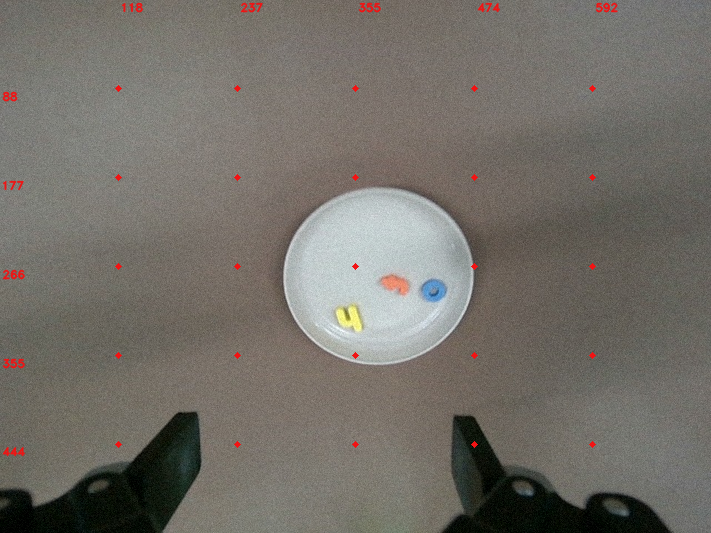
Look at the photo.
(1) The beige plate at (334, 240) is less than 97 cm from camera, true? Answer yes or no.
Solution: Yes.
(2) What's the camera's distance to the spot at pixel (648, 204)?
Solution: 43.9 cm.
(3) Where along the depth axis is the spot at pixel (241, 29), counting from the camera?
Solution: 39.1 cm.
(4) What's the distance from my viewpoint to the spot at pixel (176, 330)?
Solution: 50.0 cm.
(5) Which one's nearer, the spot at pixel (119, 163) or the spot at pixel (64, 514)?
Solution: The spot at pixel (64, 514).
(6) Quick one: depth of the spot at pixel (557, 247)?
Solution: 45.6 cm.
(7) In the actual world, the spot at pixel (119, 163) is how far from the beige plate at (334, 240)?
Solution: 23.3 cm.
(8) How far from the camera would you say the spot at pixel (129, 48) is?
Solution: 39.8 cm.
